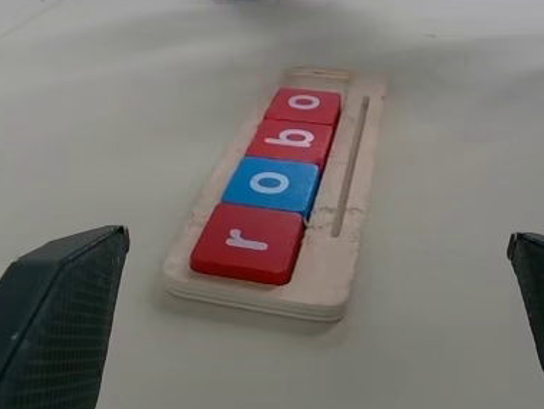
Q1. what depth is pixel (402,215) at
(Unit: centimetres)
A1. ~21.6 centimetres

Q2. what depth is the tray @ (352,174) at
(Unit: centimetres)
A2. ~22.4 centimetres

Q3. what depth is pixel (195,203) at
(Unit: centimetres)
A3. ~21.8 centimetres

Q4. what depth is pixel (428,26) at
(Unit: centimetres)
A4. ~36.3 centimetres

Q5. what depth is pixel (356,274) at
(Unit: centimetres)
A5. ~19.1 centimetres

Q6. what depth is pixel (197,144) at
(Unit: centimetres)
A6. ~25.5 centimetres

